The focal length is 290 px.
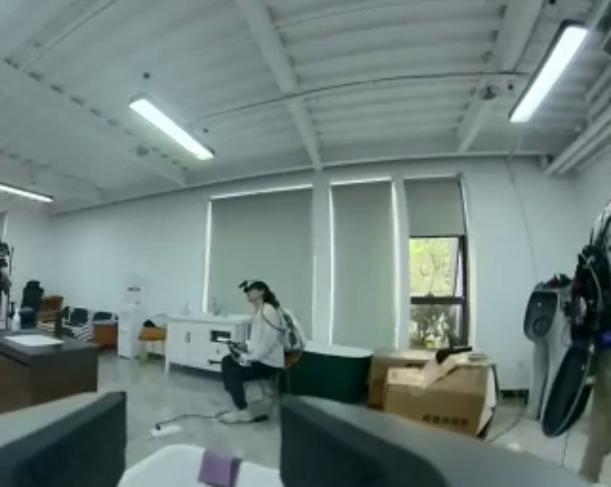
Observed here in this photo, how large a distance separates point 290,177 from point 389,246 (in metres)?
1.53

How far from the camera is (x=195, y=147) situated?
8.429 ft

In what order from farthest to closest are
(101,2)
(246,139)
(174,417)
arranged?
(246,139) > (174,417) > (101,2)

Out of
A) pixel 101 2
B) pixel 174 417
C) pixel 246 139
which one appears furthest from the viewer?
pixel 246 139

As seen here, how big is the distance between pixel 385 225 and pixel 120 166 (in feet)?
11.83

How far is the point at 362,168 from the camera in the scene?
3.72 m

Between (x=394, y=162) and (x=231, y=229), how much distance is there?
2.32m

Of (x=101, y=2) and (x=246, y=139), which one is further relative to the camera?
(x=246, y=139)

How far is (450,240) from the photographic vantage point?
354.5 centimetres

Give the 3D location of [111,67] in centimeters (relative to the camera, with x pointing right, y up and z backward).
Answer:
(-141.6, 144.2, -171.8)

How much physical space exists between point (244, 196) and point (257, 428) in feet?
9.68

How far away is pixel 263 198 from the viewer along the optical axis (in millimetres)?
3955

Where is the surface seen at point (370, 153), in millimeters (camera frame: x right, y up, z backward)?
(780, 1047, -3428)

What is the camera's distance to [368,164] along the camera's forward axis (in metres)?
3.71

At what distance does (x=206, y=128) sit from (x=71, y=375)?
104.04 inches

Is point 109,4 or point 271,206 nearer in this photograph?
point 109,4

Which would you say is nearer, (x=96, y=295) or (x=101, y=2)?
(x=101, y=2)

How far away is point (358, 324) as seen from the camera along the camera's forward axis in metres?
3.50

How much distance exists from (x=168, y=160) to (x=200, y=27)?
6.937 feet

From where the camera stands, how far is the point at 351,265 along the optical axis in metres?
3.62

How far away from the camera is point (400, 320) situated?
11.165 ft

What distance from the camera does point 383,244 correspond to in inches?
141.78

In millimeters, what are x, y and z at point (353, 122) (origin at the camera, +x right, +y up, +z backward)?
(533, 1251, -3006)
